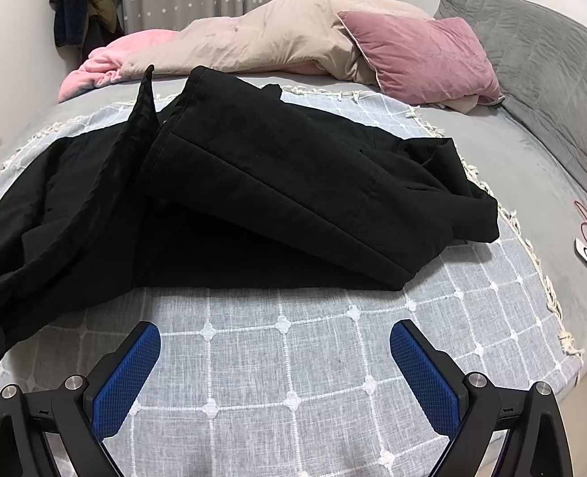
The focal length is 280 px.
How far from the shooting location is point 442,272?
0.970 ft

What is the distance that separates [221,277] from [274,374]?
0.345 feet

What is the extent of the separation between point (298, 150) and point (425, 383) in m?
0.189

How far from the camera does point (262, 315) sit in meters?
0.243

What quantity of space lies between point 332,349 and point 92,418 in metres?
0.203

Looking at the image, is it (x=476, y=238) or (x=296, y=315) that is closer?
(x=296, y=315)

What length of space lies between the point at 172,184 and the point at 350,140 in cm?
31.9

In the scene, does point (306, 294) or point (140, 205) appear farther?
point (306, 294)

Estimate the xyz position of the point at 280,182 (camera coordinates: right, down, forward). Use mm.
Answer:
(-10, -44, 215)

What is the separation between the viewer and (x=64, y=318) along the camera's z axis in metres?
0.201

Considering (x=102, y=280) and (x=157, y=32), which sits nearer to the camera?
(x=102, y=280)

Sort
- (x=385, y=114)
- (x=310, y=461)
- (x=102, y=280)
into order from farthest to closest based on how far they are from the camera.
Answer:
(x=385, y=114), (x=102, y=280), (x=310, y=461)

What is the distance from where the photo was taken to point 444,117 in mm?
676

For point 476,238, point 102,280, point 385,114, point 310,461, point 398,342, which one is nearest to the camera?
point 398,342

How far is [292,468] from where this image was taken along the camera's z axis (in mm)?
155

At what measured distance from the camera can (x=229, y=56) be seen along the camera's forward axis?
2.297 feet

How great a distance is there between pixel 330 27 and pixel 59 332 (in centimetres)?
100.0

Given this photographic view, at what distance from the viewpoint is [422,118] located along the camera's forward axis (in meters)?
0.627

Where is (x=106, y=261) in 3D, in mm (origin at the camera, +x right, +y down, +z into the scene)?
(-155, 18, 192)

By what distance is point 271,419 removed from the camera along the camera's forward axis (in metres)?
0.182

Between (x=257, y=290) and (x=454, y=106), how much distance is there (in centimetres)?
90.6

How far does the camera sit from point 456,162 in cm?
33.9

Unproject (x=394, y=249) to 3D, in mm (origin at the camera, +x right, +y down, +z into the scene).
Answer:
(95, 10, 249)
